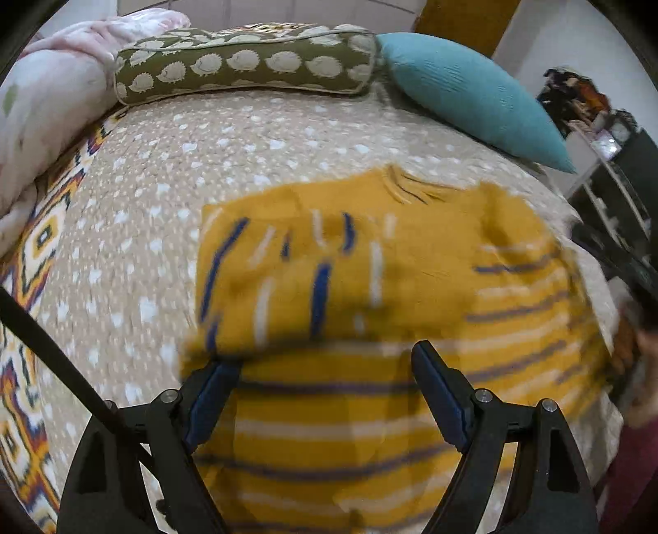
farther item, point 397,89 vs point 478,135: Point 397,89
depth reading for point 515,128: 11.1 inches
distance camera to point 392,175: 8.8 inches
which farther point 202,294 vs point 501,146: Point 501,146
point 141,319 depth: 5.4 inches
